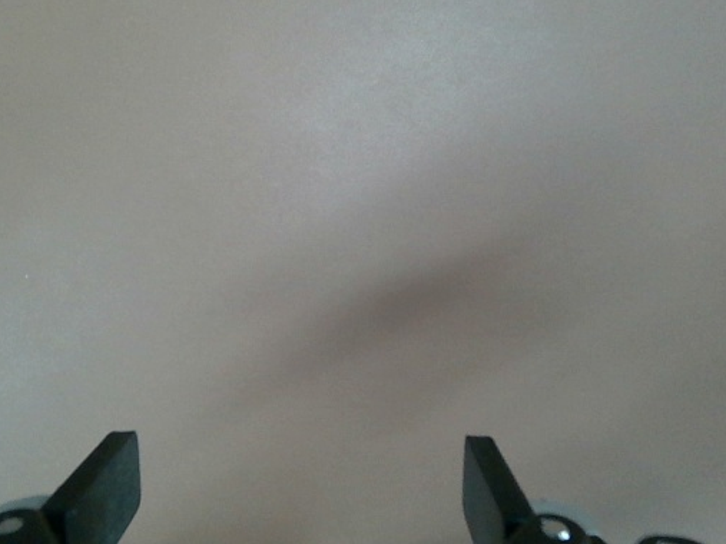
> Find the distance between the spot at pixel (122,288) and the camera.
Its depth is about 0.427 m.
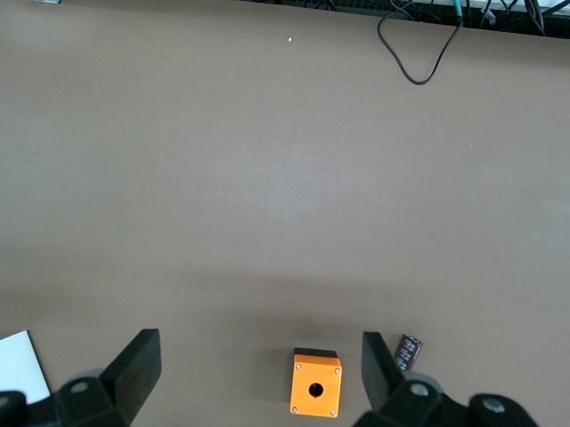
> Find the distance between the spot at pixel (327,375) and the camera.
Its depth is about 0.512 m.
